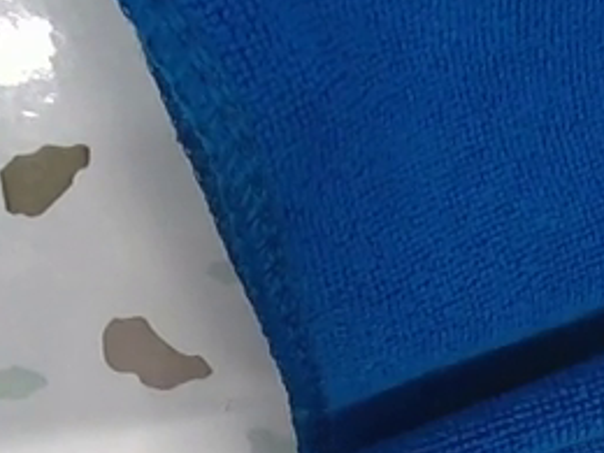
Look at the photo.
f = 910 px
Give me the depth of the spot at <368, 296>.
A) 6in
B) 3in
=> A)
At what distance from the camera does the spot at <449, 84> appear?
A) 8in
B) 3in
C) 5in
D) 12in
=> C)
If you stretched a string from the spot at <368, 296> straight to the spot at <75, 94>, how long would it be in inches?
=> 2in.
Give the depth of the spot at <73, 305> relative to the camera.
A) 4in
B) 6in
C) 10in
=> B)
What distance separates the spot at <591, 426> from the spot at <126, 272>?
A) 3in
B) 5in
=> A)
Give me the range from the camera to the spot at <591, 426>.
A) 4in
B) 6in
=> B)
Need depth of the spot at <500, 396> from the camera.
A) 10in
B) 4in
C) 6in
D) 16in
=> C)
